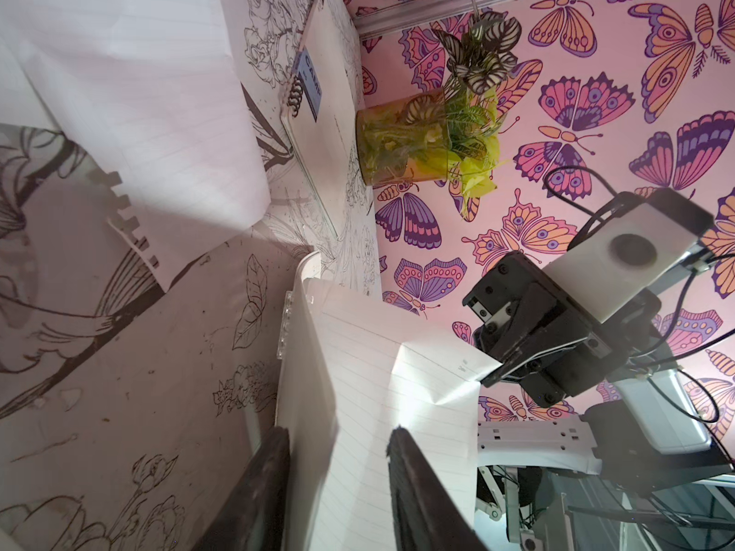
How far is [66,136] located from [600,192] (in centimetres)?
84.4

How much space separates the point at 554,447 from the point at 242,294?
1.585 ft

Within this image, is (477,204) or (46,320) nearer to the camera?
(46,320)

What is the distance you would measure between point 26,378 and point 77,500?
0.047 meters

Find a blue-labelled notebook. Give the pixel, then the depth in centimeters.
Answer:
(321, 119), 37.2 centimeters

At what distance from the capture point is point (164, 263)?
142mm

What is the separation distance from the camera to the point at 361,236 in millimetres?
577

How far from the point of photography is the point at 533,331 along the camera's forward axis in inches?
8.75

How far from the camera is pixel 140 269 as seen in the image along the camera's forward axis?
0.131m

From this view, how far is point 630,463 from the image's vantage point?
16.18 inches

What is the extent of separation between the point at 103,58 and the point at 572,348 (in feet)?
1.016

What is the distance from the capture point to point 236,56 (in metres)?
0.211

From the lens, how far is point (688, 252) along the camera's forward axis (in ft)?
0.599

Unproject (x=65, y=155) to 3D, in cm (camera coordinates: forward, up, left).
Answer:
(10.3, 4.1, 11.0)

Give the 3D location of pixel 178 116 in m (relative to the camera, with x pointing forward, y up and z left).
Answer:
(0.148, 0.075, 0.096)

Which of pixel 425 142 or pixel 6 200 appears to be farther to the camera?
pixel 425 142

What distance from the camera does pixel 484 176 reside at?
23.00 inches

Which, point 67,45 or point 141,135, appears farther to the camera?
point 141,135
